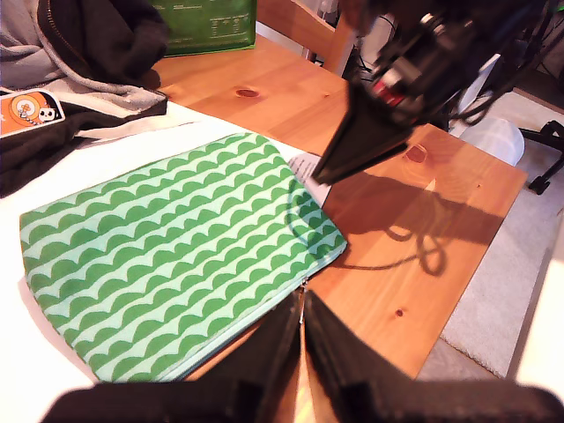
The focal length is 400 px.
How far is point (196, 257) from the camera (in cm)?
29.7
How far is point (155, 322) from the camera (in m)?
0.263
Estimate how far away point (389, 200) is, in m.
0.428
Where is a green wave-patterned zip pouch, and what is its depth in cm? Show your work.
Location: (168, 239)
Endpoints: (56, 330), (283, 158)
Apparent size = √((283 - 56)² + (330 - 158)²) = 285 px
Actual size ≈ 21.8 cm
Depth = focal length × actual size / apparent size = 400 × 21.8 / 285 = 30.6 cm
